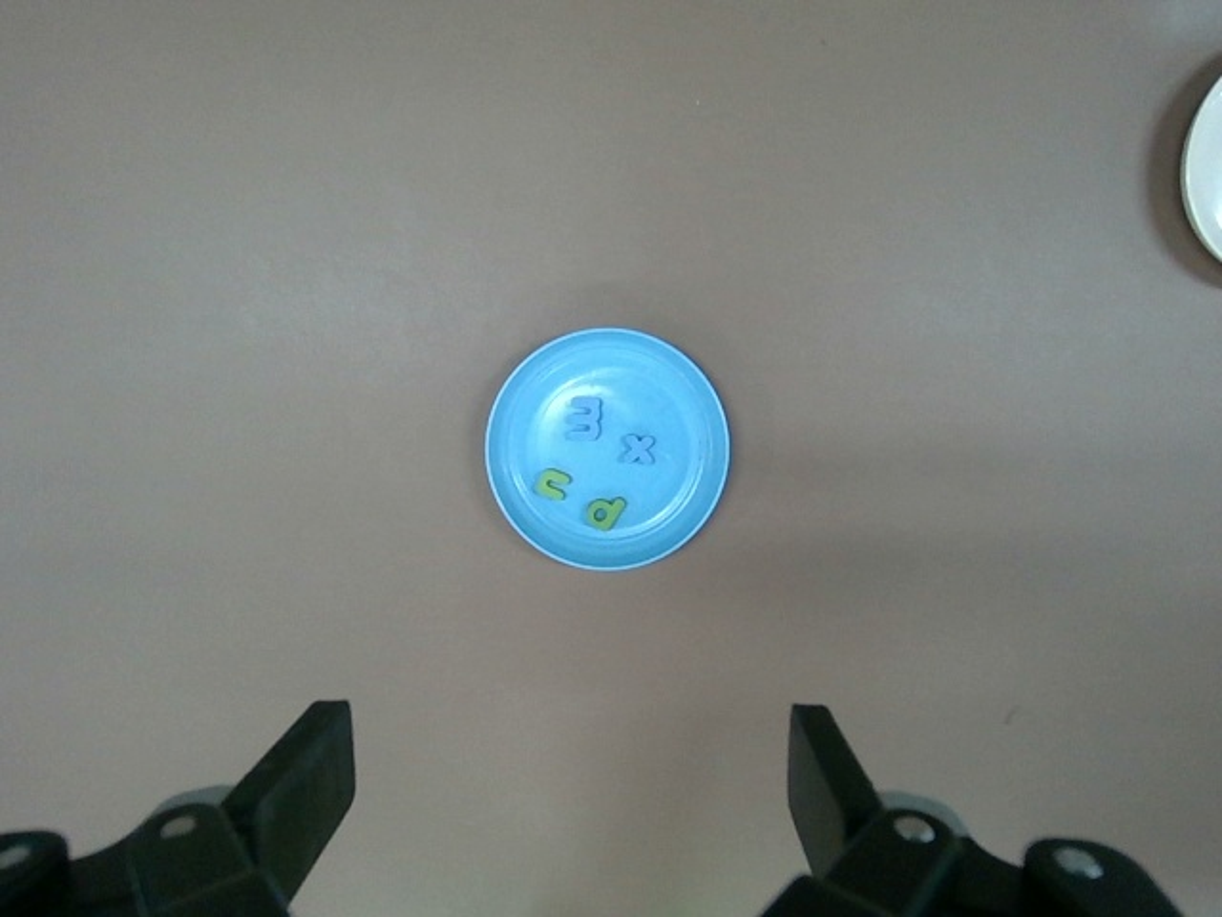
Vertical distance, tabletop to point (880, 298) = 0.000 m
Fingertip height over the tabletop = 0.475 m
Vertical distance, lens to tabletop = 0.630 m
